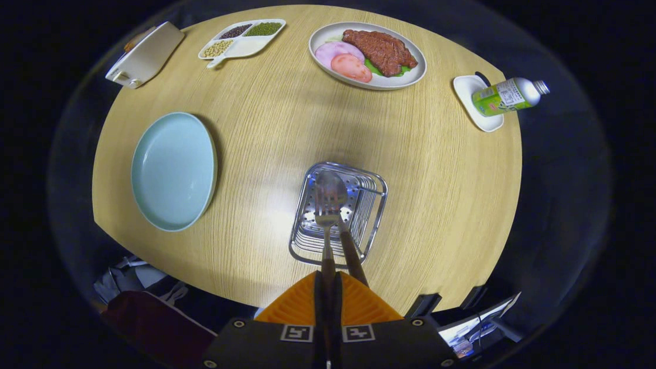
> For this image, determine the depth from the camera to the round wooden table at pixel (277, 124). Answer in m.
Approx. 0.255 m.
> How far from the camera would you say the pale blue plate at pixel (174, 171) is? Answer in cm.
Approx. 24.2 cm.
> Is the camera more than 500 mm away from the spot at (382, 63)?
No.
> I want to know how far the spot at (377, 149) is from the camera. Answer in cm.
Approx. 26.2 cm.
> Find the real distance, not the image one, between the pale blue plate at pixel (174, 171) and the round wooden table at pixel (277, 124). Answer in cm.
Approx. 19.3 cm.
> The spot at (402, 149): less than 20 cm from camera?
No.
